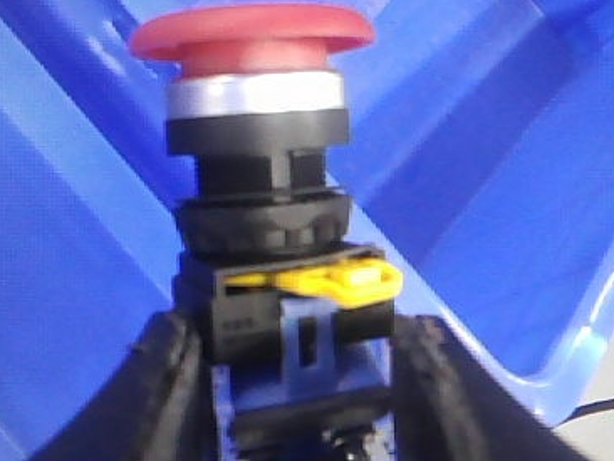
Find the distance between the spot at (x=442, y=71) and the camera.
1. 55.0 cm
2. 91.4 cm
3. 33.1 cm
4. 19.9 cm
1
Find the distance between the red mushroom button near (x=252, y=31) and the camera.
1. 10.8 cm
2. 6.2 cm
1
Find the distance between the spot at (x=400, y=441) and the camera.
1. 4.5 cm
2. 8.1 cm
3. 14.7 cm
2
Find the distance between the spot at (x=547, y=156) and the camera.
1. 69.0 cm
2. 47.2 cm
2
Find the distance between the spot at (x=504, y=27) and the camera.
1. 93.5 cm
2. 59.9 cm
2
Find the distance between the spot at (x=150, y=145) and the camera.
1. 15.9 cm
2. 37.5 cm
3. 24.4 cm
3
